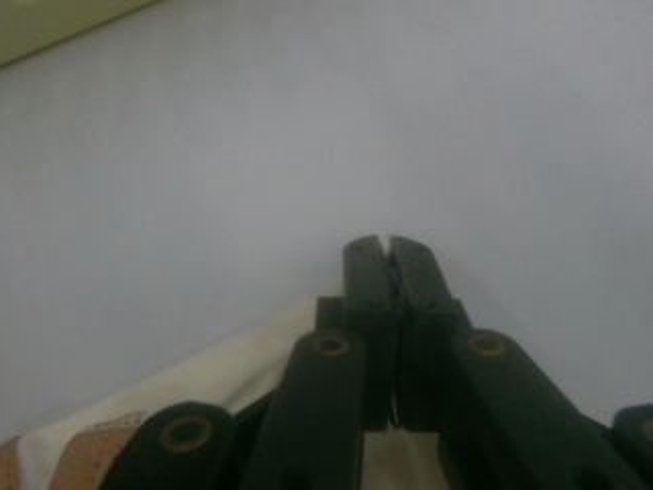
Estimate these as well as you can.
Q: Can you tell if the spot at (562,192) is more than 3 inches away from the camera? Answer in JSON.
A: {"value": true}
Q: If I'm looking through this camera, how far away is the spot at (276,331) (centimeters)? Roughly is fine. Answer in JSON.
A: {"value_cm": 9}
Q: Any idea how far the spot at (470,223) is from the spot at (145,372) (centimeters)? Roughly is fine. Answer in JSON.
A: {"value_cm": 9}
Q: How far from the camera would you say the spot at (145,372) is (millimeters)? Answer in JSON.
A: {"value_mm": 106}
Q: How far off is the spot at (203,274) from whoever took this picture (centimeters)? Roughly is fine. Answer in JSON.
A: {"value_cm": 12}
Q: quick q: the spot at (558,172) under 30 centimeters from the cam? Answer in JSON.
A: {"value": true}
